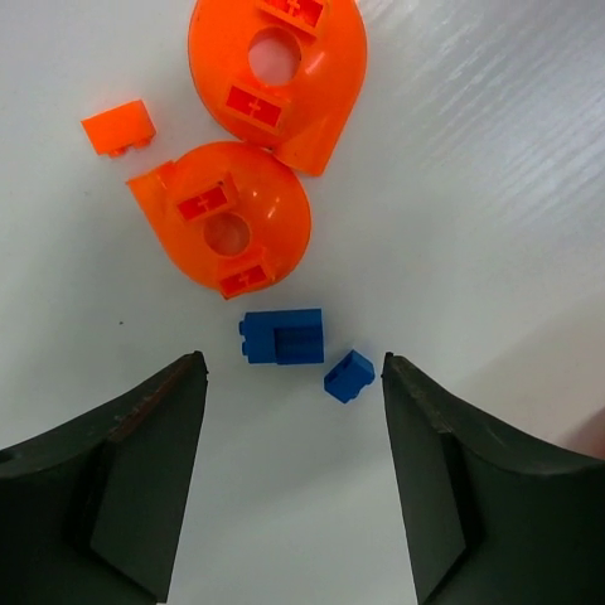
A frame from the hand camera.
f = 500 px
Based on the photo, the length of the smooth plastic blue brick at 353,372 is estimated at 18 millimeters.
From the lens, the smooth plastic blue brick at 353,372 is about 169 millimeters away.
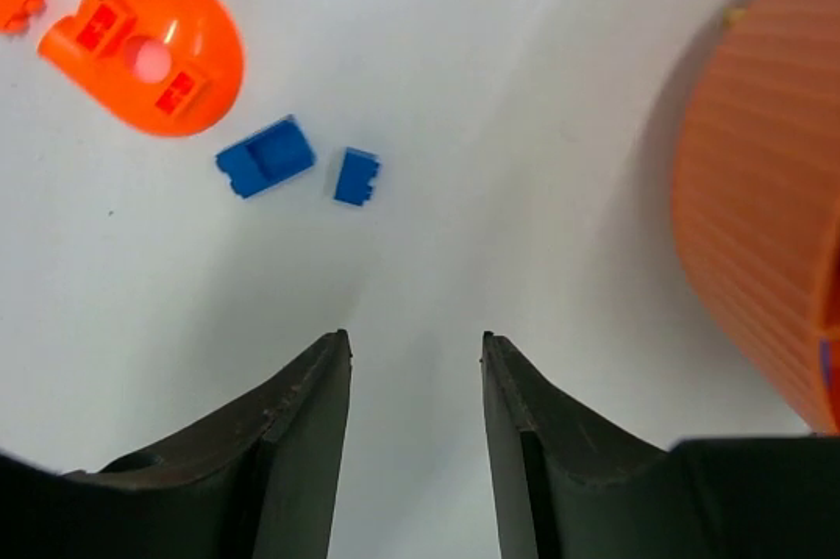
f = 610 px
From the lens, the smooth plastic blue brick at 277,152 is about 188 millimeters away.
